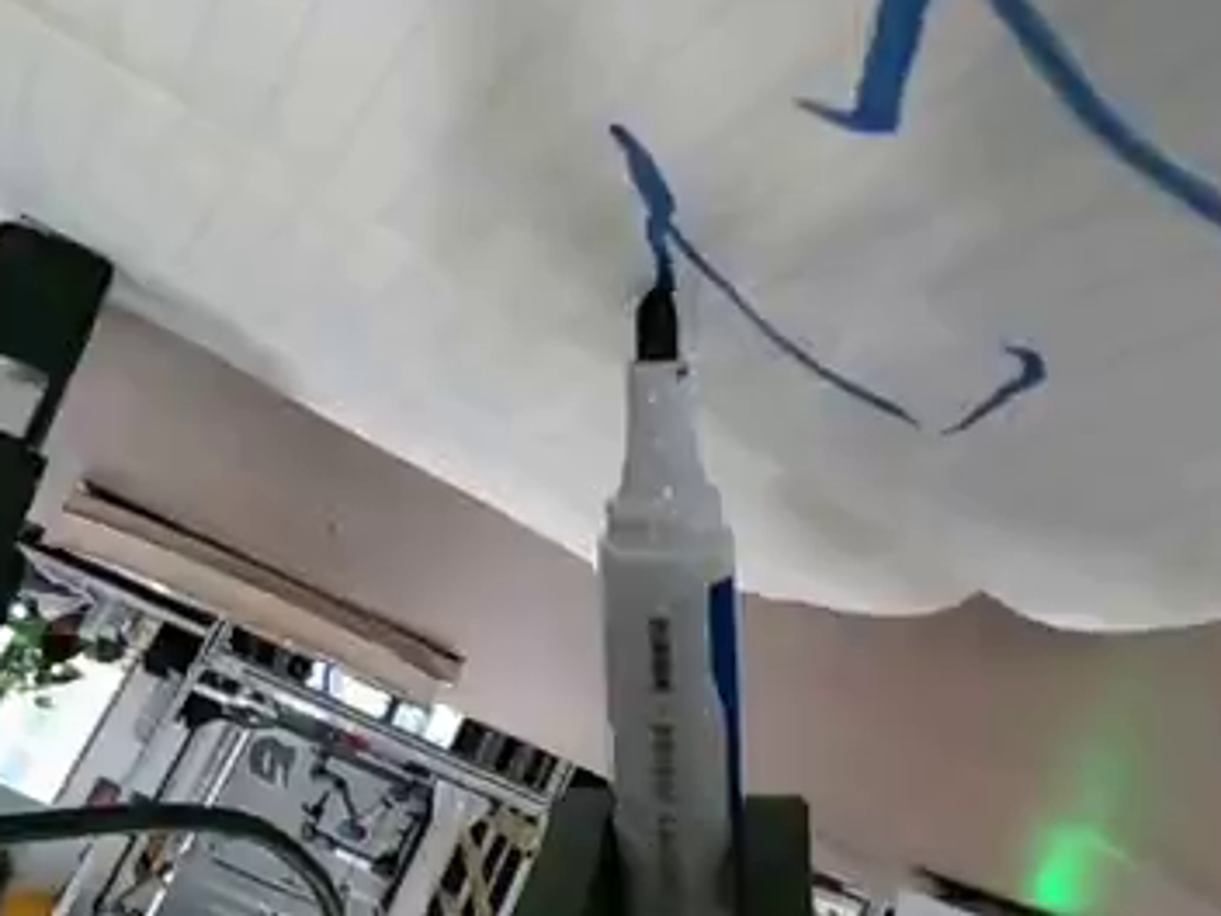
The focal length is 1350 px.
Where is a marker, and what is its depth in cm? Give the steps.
Position in the image: (664, 556)
Edge pixels: (614, 738), (735, 733)
Size in pixels = √((735 − 614)² + (738 − 733)²) = 121 px
Actual size ≈ 1.2 cm
Depth = focal length × actual size / size in pixels = 1350 × 1.2 / 121 = 13.4 cm
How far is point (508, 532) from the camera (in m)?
0.353
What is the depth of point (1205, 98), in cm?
8.6
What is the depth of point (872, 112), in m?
0.101
